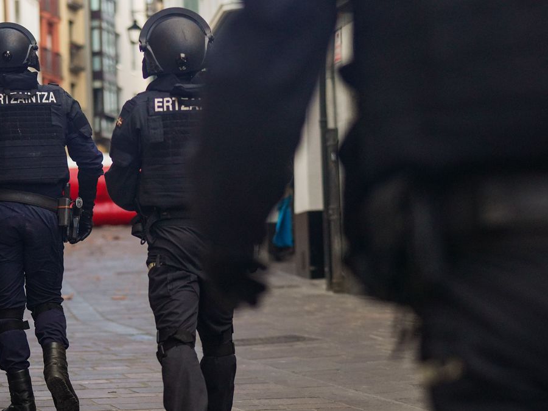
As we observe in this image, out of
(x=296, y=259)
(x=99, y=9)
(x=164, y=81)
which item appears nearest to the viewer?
(x=164, y=81)

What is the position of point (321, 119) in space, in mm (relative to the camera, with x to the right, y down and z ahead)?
(514, -942, 14057)

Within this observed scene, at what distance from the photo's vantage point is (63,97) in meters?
6.07

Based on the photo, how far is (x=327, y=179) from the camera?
14.3m

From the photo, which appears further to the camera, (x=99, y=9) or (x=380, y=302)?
(x=99, y=9)

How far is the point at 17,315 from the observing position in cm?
583

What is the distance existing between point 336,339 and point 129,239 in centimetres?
1938

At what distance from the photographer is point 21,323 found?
585cm

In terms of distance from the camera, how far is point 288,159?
84.7 inches

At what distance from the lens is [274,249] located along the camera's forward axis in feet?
7.74

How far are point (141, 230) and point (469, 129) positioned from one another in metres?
3.10

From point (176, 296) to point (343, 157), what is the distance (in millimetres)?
2561

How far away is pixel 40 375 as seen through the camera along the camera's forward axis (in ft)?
24.9

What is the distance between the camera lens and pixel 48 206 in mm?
5972

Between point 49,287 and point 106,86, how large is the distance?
6603 cm

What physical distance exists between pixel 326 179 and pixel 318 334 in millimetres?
4558

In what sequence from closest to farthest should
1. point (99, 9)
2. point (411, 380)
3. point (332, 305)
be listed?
point (411, 380) < point (332, 305) < point (99, 9)

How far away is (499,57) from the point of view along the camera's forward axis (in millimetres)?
1830

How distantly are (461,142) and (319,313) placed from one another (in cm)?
1019

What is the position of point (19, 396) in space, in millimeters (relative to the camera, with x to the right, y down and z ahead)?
(-1127, 843, 5690)

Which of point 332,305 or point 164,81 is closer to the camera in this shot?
point 164,81

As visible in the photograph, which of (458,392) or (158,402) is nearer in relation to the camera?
(458,392)

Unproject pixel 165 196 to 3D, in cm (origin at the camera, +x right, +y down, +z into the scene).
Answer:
(-40, -3, 475)
